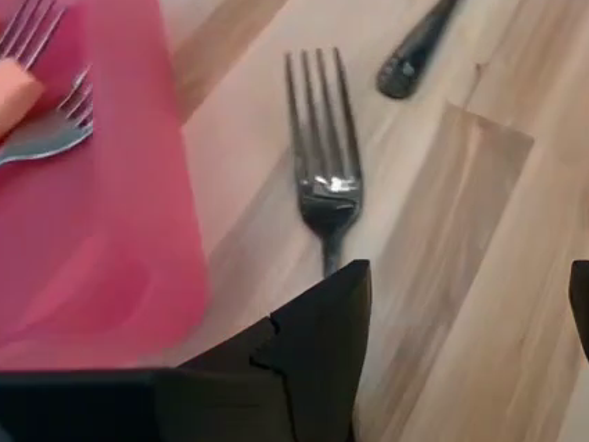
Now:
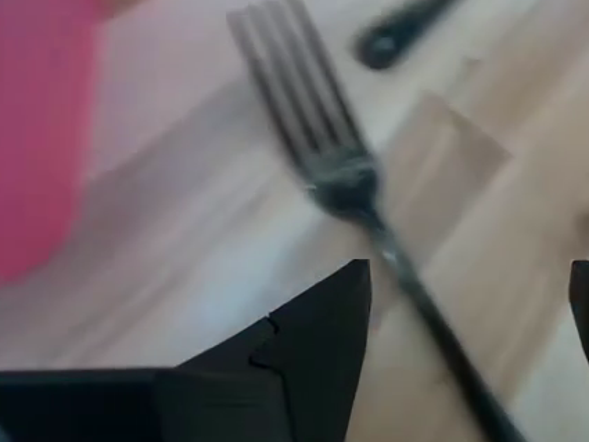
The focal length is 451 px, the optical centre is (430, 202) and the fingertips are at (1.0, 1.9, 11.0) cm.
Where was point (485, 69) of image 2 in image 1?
[493, 70]
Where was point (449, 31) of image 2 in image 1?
[455, 43]
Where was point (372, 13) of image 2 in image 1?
[387, 48]
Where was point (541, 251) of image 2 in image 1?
[581, 215]
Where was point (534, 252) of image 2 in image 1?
[575, 218]
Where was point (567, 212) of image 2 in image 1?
out of view
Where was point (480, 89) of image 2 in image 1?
[493, 88]
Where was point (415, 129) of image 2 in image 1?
[447, 140]
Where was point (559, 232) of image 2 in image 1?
out of view
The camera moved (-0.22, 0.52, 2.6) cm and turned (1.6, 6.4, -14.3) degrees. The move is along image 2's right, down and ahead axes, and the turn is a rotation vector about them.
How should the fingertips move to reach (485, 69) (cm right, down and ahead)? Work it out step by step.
Match in image 1: (493, 70)
Lens distortion: small
Corrected for the turn = (493, 70) rotated by (-1.6, -6.4, 14.3) degrees = (471, 98)
Disparity in y = 98 − 69 = 29 px
Pixels from centre = 98 − 202 = -104 px
Depth = (focal length × move down − pixels from centre × move ahead) / disparity = (451 × 0.52 − (-104) × 2.6) / 29 = (234.52 − (-270.4)) / 29 = 504.92 / 29 = 17.4 cm
Right of the camera = (x − centre x) × depth / focal length = (485 − 430) × 17.4 / 451 = 2.1 cm
Down from the camera = (y − centre y) × depth / focal length = (69 − 202) × 17.4 / 451 = -5.1 cm
Offset = (right, down, depth) − fingertips = (2.1, -5.1, 17.4) − (1.0, 1.9, 11.0) = (1.1, -7.0, 6.4) cm
Between the fingers? no
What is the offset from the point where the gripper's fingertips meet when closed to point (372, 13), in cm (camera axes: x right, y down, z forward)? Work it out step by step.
Match in image 1: (387, 48)
Lens distortion: small
Corrected for the turn = (387, 48) rotated by (-1.6, -6.4, 14.3) degrees = (375, 48)
Disparity in y = 48 − 13 = 35 px
Pixels from centre = 48 − 202 = -154 px
Depth = (focal length × move down − pixels from centre × move ahead) / disparity = (451 × 0.52 − (-154) × 2.6) / 35 = (234.52 − (-400.4)) / 35 = 634.92 / 35 = 18.1 cm
Right of the camera = (x − centre x) × depth / focal length = (372 − 430) × 18.1 / 451 = -2.3 cm
Down from the camera = (y − centre y) × depth / focal length = (13 − 202) × 18.1 / 451 = -7.6 cm
Offset = (right, down, depth) − fingertips = (-2.3, -7.6, 18.1) − (1.0, 1.9, 11.0) = (-3.3, -9.5, 7.1) cm
Between the fingers? no
